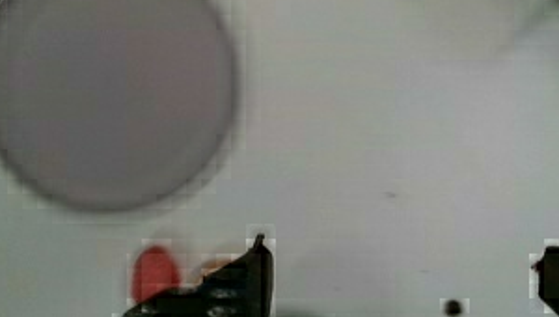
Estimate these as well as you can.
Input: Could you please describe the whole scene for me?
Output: This is a blurry close view of a pale surface, with a big grey circular shape at the upper left. A red rounded object sits near the bottom, beside a black gripper finger that partly hides something tan or orange. A small dark spot is at the lower right, and another black part shows at the right edge.
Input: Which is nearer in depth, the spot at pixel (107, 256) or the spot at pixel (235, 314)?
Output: spot at pixel (235, 314)
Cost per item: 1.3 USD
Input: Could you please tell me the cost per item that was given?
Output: The cost per item is 1.3 USD.
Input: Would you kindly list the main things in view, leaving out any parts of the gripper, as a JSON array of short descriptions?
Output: ["large round grey object", "red rounded object", "partly hidden tan or orange object", "small dark round spot", "pale grey surface"]
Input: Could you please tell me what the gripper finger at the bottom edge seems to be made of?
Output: Possibly shiny plastic or metal
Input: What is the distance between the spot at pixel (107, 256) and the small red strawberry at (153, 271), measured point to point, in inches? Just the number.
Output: 1.7
